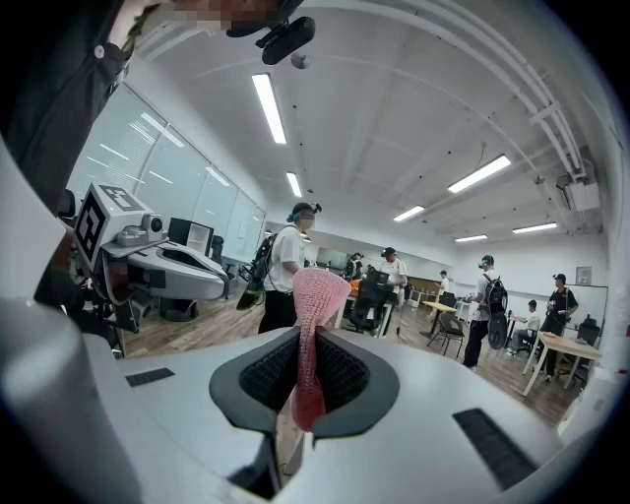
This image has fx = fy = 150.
From the lens, point (442, 203) is about 321 centimeters away.
The vector from point (442, 203) to point (423, 289) has a length of 386 centimeters.
Of point (429, 219) and point (194, 224), the one sitting further away is point (429, 219).
The camera is separated from point (423, 289) by 542 centimeters.
